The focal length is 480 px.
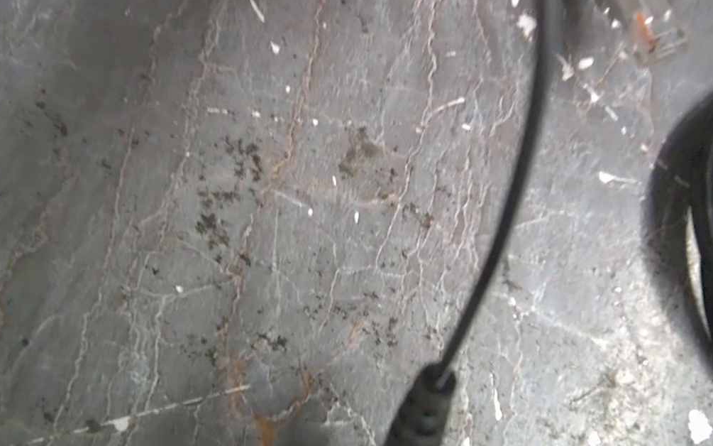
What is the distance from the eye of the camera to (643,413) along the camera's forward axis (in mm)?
128

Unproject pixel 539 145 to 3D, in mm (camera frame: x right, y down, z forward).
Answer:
(52, -21, 137)

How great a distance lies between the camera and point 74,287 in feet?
0.443

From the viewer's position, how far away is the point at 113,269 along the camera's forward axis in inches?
5.33

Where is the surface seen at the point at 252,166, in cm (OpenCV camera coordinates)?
(-3.0, -1.6, 13.8)

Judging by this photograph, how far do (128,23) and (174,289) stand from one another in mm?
78

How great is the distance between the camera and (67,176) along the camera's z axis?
0.139m

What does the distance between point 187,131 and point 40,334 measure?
67 millimetres

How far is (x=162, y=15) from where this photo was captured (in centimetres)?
14.5

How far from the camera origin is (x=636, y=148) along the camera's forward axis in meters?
0.137

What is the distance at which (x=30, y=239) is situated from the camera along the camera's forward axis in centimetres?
13.7

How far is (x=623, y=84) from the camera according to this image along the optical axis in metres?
0.139

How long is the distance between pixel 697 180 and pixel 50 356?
18.0cm

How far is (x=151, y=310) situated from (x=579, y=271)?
11.9 cm

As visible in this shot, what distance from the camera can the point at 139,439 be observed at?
0.426 feet

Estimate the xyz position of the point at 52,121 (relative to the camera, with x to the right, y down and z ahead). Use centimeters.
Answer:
(-9.1, -2.9, 14.1)

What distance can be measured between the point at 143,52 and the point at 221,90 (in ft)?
0.089

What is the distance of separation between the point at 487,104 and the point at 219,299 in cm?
9.3
